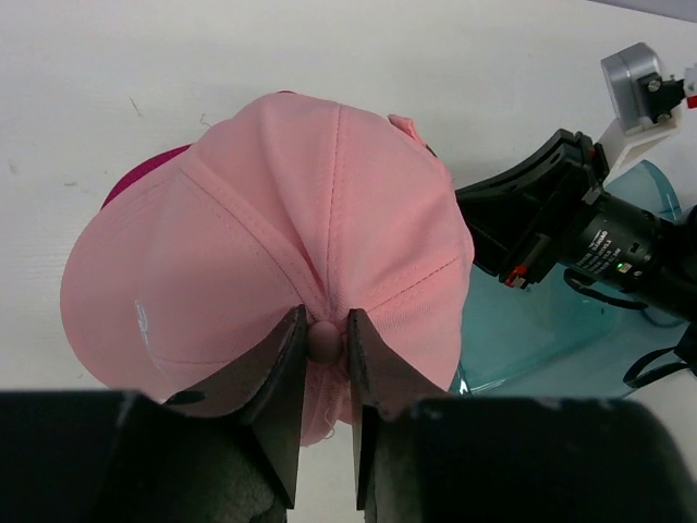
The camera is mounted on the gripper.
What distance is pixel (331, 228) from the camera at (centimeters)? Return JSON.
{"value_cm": 14.5}

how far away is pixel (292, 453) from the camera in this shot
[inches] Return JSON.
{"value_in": 4.0}

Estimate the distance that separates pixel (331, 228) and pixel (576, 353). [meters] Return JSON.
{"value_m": 0.514}

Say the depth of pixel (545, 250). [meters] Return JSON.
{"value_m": 0.283}

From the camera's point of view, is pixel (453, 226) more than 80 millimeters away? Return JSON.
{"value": true}

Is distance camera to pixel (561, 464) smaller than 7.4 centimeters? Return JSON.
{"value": true}

